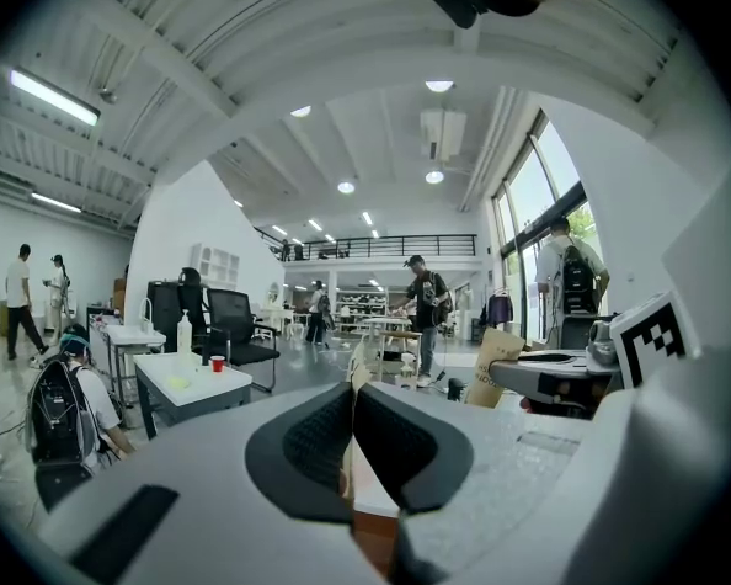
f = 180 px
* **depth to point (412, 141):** 14.0 ft
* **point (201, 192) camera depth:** 8.0 ft
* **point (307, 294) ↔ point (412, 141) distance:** 19.1 ft
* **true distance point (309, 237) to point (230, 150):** 14.0 ft
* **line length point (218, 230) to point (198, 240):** 1.7 ft
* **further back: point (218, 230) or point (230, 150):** point (230, 150)
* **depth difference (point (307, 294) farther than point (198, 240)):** 12.1 ft
